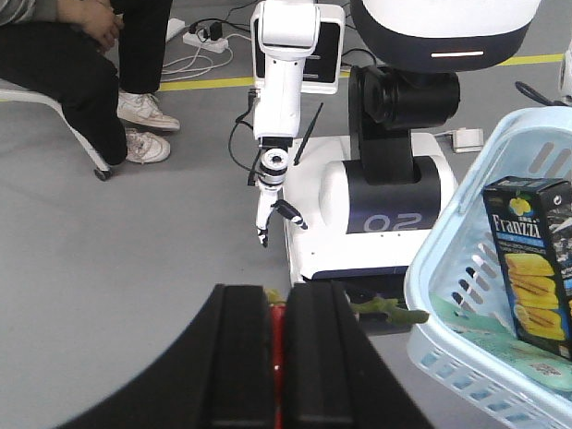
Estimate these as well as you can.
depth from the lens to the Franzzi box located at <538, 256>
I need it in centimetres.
I'd estimate 42.0cm.
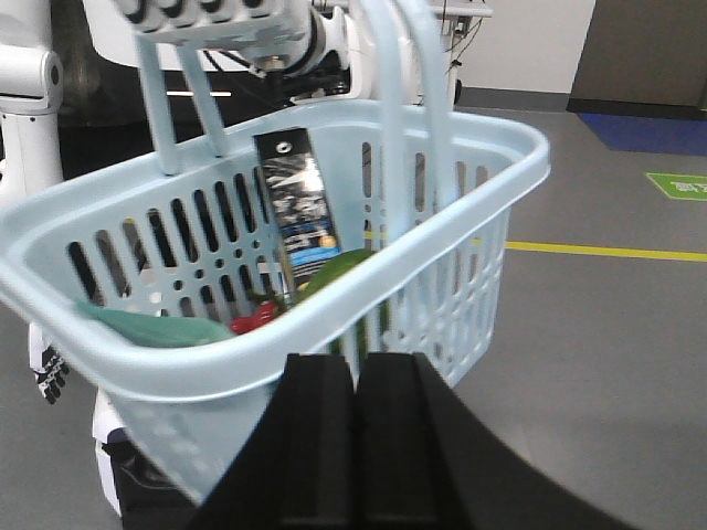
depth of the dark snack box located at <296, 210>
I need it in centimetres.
I'd estimate 42.5cm.
